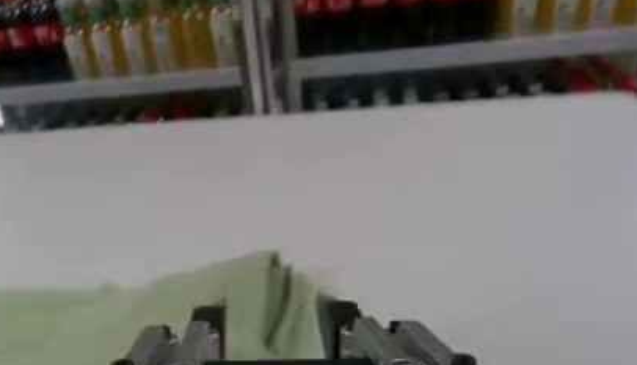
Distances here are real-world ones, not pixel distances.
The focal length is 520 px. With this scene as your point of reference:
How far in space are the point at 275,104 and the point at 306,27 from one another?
0.18 meters

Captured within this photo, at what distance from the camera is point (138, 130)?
65.9cm

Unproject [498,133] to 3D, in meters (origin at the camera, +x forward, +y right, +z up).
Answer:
(0.550, 0.179, 0.049)

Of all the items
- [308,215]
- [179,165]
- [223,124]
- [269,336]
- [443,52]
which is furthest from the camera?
[443,52]

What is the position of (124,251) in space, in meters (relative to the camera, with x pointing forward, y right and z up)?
(0.413, -0.160, -0.057)

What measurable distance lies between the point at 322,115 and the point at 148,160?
0.22m

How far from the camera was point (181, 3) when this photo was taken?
115.3cm

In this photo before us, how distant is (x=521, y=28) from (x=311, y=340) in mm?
996

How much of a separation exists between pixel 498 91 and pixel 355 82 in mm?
339

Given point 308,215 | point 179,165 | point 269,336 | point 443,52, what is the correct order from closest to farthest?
point 269,336
point 308,215
point 179,165
point 443,52

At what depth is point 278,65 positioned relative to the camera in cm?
113.8

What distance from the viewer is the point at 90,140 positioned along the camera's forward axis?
0.64m

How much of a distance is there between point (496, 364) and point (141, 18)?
1115 millimetres

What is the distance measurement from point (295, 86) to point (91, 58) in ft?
1.63

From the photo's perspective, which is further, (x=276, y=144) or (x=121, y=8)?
(x=121, y=8)

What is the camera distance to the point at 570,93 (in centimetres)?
118.6

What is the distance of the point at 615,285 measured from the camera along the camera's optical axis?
34.0 centimetres

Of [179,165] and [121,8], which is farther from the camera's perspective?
[121,8]

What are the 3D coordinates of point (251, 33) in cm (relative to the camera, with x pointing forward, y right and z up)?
(104.2, -13.7, 29.7)

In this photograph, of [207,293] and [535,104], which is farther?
[535,104]

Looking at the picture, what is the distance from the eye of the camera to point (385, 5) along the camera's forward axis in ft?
3.66

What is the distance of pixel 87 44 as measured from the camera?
1187 mm

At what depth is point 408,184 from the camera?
1.561 ft
